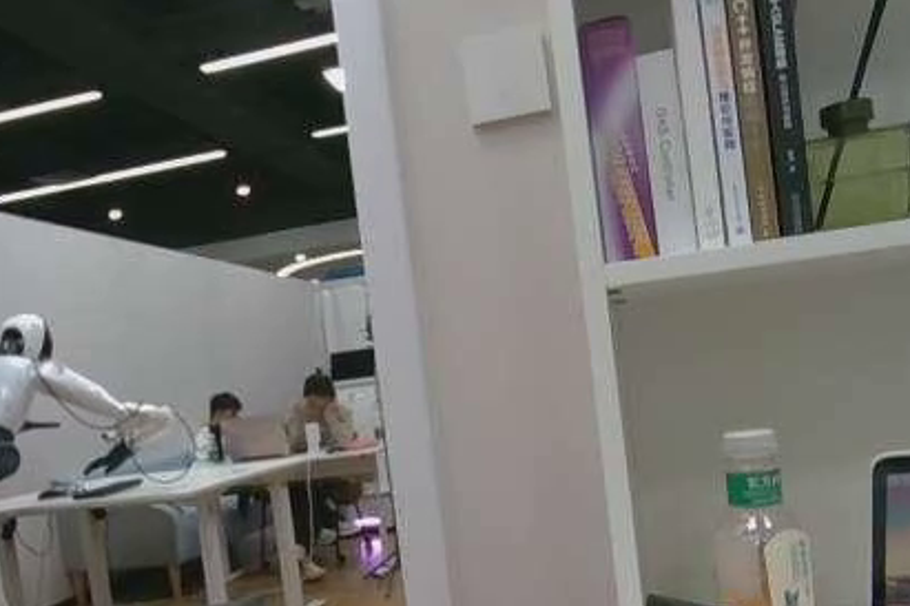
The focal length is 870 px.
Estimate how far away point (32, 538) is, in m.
4.358
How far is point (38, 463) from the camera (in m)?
4.447
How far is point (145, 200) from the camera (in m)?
7.102
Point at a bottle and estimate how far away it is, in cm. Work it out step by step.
Position in the image: (760, 545)
Edge pixels: (715, 544), (807, 538)
Span in pixels = √((807 − 715)² + (544 − 538)²) = 92 px
Actual span ≈ 6.8 cm
Distance from the camera = focal length × actual span ÷ span in pixels = 870 × 6.8 ÷ 92 = 64.3 cm
